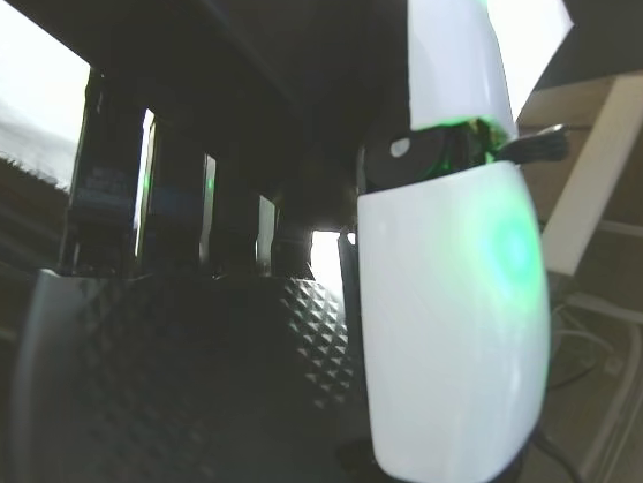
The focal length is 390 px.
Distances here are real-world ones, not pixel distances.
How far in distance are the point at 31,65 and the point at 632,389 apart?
8.134 ft

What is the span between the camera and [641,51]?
885 mm

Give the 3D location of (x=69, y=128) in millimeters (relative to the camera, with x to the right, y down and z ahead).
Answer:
(-230, -103, 348)

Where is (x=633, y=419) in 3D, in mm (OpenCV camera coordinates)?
(1505, 854, 1778)

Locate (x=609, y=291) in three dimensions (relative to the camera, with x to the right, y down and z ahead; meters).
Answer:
(1.489, 0.256, 1.966)

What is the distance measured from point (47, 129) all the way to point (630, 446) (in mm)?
2458

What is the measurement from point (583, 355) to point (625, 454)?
1.564ft

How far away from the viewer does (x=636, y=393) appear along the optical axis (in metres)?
1.810

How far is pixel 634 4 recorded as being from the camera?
2.541 ft

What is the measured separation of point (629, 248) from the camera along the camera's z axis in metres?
1.965

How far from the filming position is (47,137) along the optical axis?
0.342m

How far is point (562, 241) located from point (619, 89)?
91.8 centimetres

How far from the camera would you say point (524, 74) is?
2.420ft

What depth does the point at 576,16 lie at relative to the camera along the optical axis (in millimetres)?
782

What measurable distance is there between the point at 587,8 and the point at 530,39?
198 mm

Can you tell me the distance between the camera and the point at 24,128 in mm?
329

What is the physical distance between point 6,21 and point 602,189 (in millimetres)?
2257

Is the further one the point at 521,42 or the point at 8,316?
the point at 521,42

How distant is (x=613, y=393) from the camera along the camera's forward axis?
1844mm
